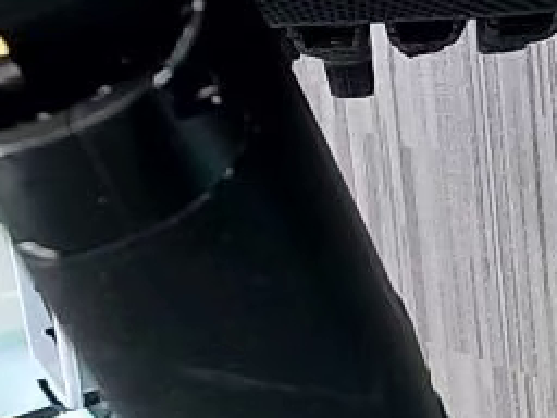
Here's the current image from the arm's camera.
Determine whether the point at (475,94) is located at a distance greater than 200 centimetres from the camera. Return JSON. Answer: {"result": false}
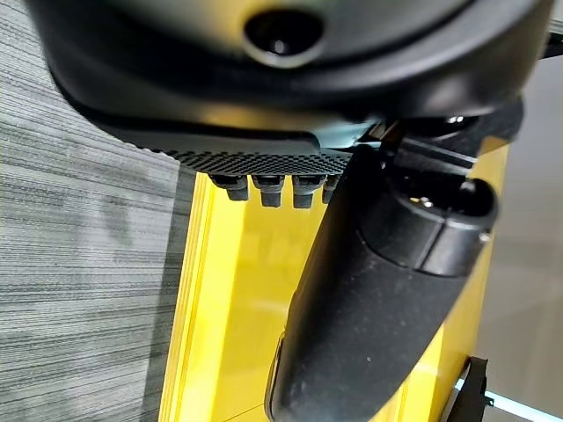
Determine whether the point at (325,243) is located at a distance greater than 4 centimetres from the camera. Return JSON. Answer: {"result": true}
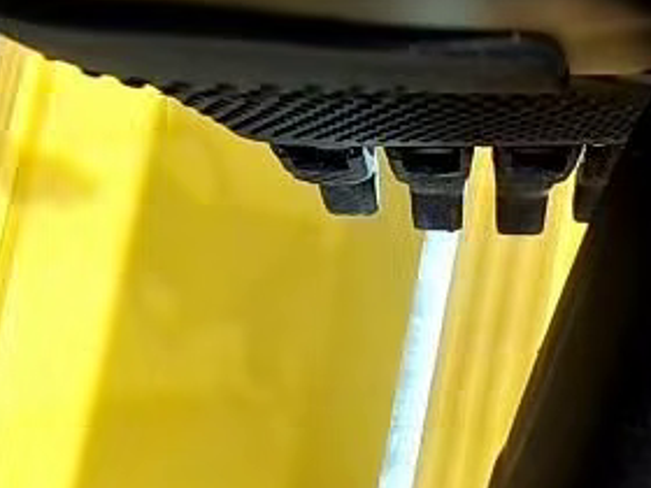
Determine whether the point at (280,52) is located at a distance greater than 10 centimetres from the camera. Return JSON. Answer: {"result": false}
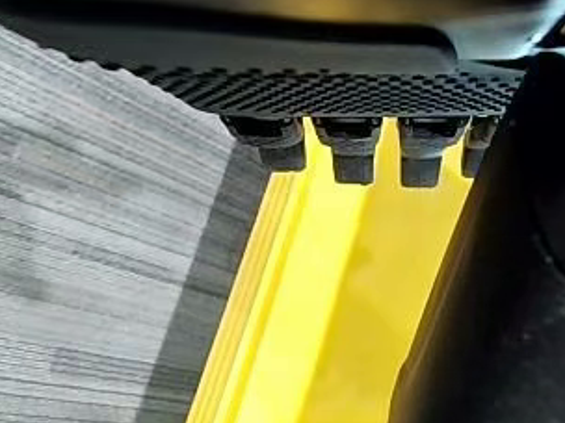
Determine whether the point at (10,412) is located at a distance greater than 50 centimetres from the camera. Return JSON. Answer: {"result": true}
